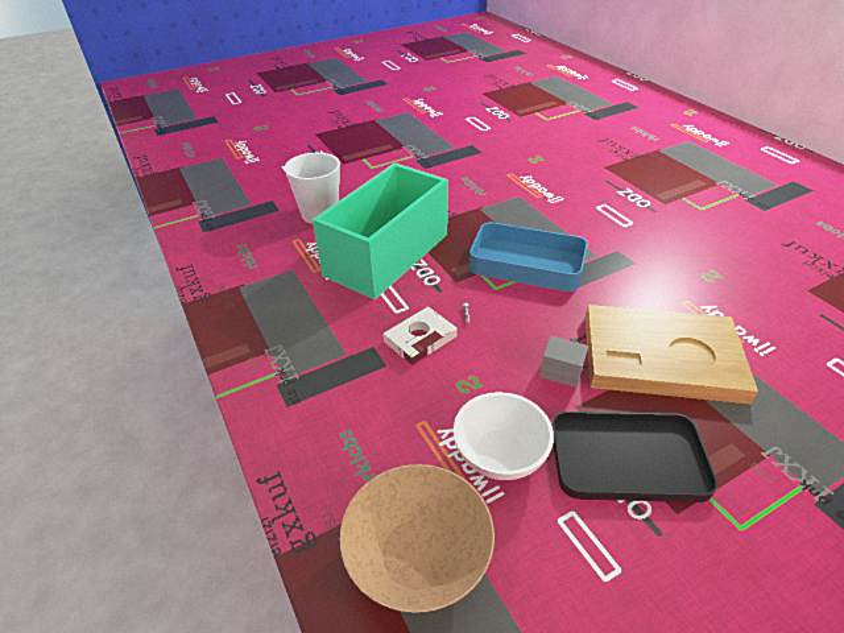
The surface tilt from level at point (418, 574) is 0 degrees.
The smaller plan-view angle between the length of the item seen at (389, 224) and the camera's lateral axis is 56 degrees.
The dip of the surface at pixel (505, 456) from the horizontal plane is 0 degrees.
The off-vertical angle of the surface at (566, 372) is 0 degrees.
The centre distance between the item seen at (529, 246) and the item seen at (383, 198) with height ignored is 180 millimetres.
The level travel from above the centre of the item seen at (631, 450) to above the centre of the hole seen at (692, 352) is 142 millimetres.
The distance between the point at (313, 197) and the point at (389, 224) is 169 millimetres.
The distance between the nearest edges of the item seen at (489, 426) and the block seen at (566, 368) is 61 millimetres.
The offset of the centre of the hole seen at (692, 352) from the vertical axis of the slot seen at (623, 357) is 71 millimetres.
